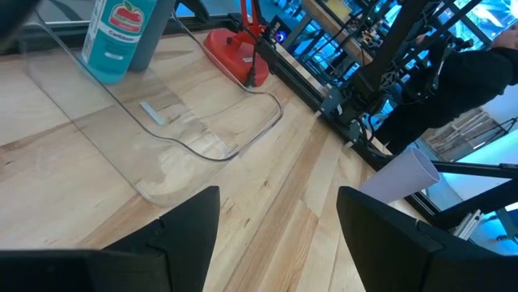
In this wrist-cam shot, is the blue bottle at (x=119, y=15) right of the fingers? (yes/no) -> no
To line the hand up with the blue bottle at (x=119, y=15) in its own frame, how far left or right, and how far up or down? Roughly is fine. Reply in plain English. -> To line the gripper up with the blue bottle at (x=119, y=15) in its own frame, it should move 15 centimetres to the left and 9 centimetres up.
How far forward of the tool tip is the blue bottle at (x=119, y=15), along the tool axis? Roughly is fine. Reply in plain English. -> Counting only the direction the gripper points, the blue bottle at (x=119, y=15) is ahead of the jaw tips by 19 centimetres.
